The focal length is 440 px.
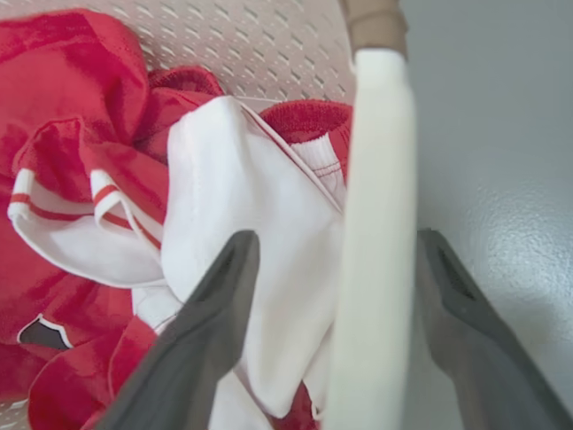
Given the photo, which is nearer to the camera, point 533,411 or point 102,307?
point 533,411

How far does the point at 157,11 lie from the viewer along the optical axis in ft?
0.56

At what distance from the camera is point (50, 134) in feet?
0.53

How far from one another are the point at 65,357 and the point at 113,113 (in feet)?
0.35

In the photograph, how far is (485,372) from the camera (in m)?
0.07

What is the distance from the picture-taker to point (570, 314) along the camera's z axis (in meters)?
0.17

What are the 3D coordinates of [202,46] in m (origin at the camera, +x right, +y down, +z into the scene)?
(-0.035, -0.070, 0.180)

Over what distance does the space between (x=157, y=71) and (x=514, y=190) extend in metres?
0.17

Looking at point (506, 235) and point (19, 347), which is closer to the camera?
point (506, 235)

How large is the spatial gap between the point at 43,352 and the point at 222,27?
0.17 meters

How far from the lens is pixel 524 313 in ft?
0.58

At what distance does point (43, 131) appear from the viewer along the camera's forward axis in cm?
15.8

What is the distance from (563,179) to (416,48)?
9.1 cm

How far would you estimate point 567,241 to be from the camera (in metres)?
0.17

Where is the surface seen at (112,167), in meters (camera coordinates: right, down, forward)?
(-0.064, -0.018, 0.164)

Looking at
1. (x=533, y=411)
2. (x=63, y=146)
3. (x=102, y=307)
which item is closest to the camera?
(x=533, y=411)

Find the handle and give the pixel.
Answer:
(380,156)

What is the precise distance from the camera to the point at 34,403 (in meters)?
0.19
